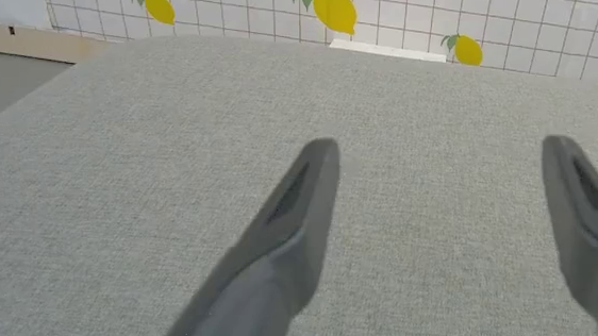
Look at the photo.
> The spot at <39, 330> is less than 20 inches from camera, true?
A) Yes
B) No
A
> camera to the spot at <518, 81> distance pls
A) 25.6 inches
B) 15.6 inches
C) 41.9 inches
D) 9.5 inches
B
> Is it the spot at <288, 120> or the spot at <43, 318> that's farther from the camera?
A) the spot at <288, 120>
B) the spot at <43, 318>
A
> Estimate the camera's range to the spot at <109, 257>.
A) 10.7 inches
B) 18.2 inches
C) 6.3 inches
A
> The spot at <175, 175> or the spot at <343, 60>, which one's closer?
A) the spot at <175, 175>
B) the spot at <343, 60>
A
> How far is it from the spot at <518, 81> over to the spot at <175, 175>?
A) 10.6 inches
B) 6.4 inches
A
